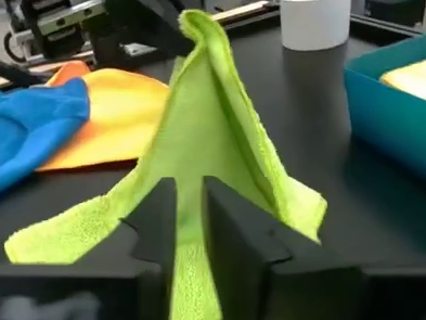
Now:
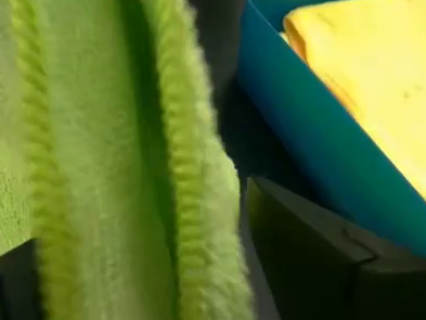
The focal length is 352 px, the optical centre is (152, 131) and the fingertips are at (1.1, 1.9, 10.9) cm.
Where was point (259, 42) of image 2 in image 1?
[363, 93]
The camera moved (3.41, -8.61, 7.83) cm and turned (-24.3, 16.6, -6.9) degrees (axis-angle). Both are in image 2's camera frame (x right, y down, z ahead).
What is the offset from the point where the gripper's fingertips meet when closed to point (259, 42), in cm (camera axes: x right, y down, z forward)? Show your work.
Match in image 1: (363, 93)
Lens distortion: small
Corrected for the turn = (363, 93) rotated by (24.3, -16.6, 6.9) degrees = (270, -39)
Shift in y = -39 − 42 = -81 px
Pixels from centre = -39 − 131 = -170 px
Depth = (focal length × move down − pixels from centre × move ahead) ÷ shift = (352 × (-8.61) − (-170) × 7.83) ÷ (-81) = (-3030.72 − (-1331.1)) ÷ (-81) = -1699.62 ÷ (-81) = 21.0 cm
Right of the camera = (x − centre x) × depth ÷ focal length = (259 − 152) × 21.0 ÷ 352 = 6.4 cm
Down from the camera = (y − centre y) × depth ÷ focal length = (42 − 131) × 21.0 ÷ 352 = -5.3 cm
Offset = (right, down, depth) − fingertips = (6.4, -5.3, 21.0) − (1.1, 1.9, 10.9) = (5.3, -7.2, 10.1) cm
Between the fingers? no
